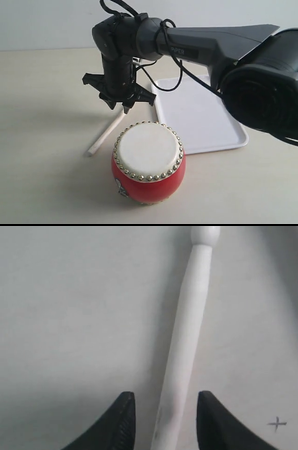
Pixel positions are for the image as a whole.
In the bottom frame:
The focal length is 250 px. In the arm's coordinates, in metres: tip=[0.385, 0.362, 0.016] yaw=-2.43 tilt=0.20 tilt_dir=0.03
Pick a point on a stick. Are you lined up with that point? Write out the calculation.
Stick: pixel (187, 339)
Where the gripper would land: (172, 391)
Offset right in the image ≈ 0.007 m
Offset up in the image ≈ 0.030 m
Image right, in the arm's axes = (cos(yaw), sin(yaw)) = (cos(-2.43), sin(-2.43)) = (-0.757, -0.653)
Image up, in the arm's axes = (-sin(yaw), cos(yaw)) = (0.653, -0.757)
Move = offset right × image right + offset up × image up = 0.007 × (-0.757, -0.653) + 0.030 × (0.653, -0.757) = (0.014, -0.027) m
Goal = tip + move = (0.385, 0.362) + (0.014, -0.027) = (0.399, 0.335) m
Distance to move = √(0.014² + (-0.027)²) = 0.030 m
Lined up (within 0.02 m)? 0.030 ≥ 0.02, so no
